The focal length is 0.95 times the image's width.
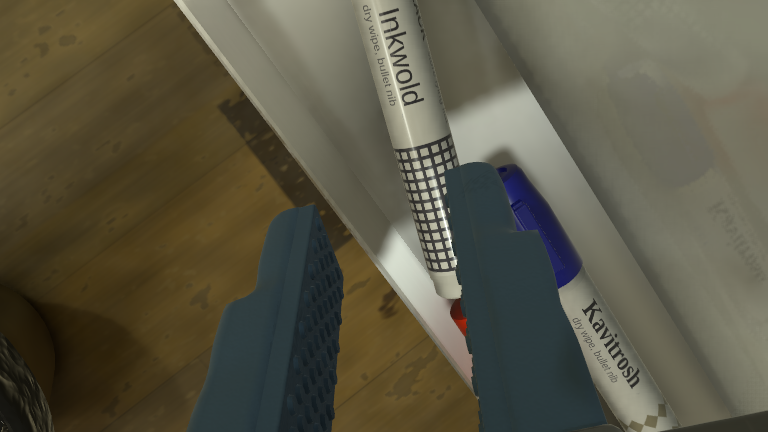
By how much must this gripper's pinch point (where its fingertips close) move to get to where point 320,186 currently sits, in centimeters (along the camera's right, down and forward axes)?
(-1.9, -1.0, 4.7)

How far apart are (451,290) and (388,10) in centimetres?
8.1

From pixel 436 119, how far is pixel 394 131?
0.012m

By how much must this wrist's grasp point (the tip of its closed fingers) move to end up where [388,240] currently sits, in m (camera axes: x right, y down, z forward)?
(0.000, 0.005, 0.063)

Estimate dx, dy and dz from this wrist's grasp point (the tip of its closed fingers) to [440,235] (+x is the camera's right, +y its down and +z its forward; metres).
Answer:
(0.015, 0.004, 0.054)

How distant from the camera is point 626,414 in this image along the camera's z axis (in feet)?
0.781

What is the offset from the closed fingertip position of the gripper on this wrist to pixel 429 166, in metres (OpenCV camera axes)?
(0.011, -0.016, 0.048)

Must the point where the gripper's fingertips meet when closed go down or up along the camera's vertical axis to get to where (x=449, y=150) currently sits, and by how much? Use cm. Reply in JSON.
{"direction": "up", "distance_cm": 2.0}

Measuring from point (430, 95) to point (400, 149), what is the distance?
0.017 m

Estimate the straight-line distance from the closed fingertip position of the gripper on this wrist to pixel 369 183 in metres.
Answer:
0.064

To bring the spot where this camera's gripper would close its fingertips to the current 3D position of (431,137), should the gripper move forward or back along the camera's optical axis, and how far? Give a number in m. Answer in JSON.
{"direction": "forward", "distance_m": 0.047}

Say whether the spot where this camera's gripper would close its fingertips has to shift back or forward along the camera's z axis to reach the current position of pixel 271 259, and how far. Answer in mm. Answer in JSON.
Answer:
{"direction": "back", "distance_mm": 19}

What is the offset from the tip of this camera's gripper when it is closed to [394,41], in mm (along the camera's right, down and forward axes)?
(1, -48, 39)

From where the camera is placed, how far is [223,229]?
3.182ft

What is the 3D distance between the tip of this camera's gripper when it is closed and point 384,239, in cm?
6.2

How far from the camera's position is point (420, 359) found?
1.075 m

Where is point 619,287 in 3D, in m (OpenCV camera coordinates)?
(0.079, 0.024, 0.245)

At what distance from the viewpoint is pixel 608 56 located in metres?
0.166

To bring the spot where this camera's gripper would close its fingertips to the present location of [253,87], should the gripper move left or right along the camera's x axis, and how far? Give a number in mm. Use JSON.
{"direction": "left", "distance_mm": 36}

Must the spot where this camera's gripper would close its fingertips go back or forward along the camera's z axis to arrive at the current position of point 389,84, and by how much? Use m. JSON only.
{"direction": "forward", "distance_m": 0.044}
